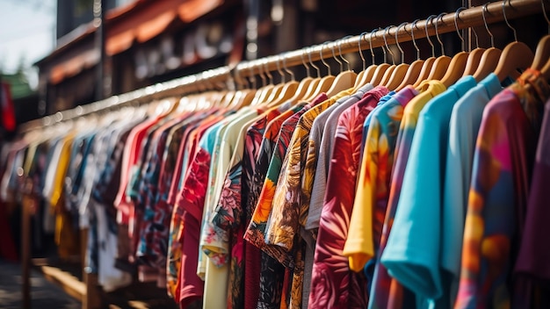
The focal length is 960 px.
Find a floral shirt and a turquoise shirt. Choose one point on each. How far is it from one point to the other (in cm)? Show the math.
Floral shirt: pixel (374, 181), depth: about 184.5 cm
Turquoise shirt: pixel (460, 173), depth: about 172.9 cm
Difference across the image: about 14.5 cm
Depth difference = 184.5 - 172.9 = 11.6 cm
Distance = sqrt(difference across the image^2 + depth difference^2) = sqrt(14.5^2 + 11.6^2) = 18.6 cm
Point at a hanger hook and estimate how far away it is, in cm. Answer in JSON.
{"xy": [457, 26], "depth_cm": 202.1}
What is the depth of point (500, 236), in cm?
166.7
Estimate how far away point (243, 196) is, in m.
2.254
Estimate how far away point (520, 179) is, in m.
1.703
